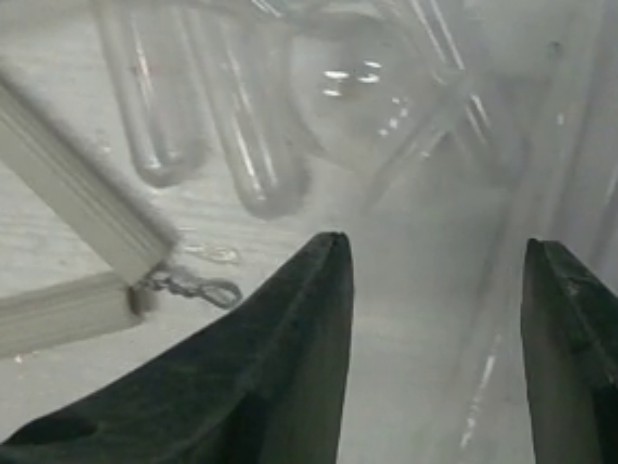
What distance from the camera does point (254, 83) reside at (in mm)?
198

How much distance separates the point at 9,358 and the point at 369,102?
0.10 meters

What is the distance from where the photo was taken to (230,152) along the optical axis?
0.664 feet

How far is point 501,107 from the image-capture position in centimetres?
19.1

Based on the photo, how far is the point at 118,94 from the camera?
203 mm

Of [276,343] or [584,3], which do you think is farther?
[584,3]

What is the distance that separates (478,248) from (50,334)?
0.312 feet

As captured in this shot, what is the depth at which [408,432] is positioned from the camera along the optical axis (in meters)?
0.21

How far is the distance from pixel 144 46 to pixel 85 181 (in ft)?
0.10

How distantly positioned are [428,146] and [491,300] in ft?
0.12

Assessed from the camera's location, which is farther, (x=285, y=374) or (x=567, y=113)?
(x=567, y=113)

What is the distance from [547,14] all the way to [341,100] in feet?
0.15

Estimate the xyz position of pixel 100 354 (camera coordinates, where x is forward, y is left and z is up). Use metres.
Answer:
(0.220, 0.044, -0.026)

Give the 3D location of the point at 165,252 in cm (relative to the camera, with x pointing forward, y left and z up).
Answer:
(21.0, 3.0, -0.4)

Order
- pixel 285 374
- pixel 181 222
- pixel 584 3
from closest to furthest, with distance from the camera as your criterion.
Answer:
pixel 285 374 < pixel 584 3 < pixel 181 222

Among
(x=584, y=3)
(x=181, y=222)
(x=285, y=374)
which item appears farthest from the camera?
(x=181, y=222)

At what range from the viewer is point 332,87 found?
195 mm

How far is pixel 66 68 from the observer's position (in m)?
0.20

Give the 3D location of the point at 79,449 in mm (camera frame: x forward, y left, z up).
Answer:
(74, 16, -16)

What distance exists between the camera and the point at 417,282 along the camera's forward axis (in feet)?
0.67

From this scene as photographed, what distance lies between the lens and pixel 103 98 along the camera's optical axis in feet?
0.67

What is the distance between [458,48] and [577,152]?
0.03 metres
